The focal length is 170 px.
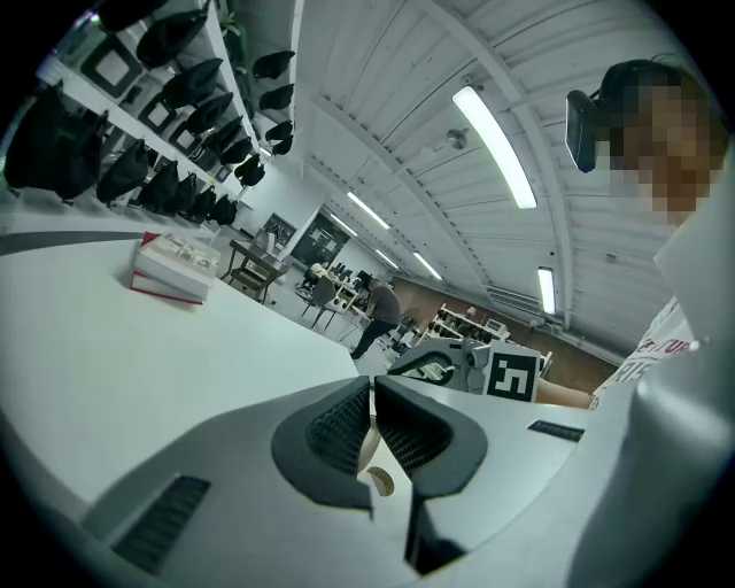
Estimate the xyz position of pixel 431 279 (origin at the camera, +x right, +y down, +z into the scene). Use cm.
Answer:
(177.1, -33.1, 476.1)

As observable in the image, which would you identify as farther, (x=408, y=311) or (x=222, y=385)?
(x=408, y=311)

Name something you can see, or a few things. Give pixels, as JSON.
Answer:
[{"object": "red-and-white box", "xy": [173, 269]}]

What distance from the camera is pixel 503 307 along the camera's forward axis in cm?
344.0

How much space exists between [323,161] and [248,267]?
302.5cm

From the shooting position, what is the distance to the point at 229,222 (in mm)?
1238

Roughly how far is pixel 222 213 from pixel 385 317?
2.201 metres

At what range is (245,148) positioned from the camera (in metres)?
0.794

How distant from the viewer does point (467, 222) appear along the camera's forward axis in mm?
2542

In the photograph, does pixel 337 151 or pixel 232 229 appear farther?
pixel 232 229

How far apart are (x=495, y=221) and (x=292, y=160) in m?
4.584

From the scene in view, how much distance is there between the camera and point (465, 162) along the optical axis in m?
1.593

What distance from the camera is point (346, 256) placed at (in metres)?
4.564

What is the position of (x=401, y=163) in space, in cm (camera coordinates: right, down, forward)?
(49.0, -194.2, 225.7)

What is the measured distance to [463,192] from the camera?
2054 millimetres

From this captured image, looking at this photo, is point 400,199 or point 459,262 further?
point 459,262

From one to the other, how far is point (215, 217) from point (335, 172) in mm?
3370

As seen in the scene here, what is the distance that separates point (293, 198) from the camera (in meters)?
3.833
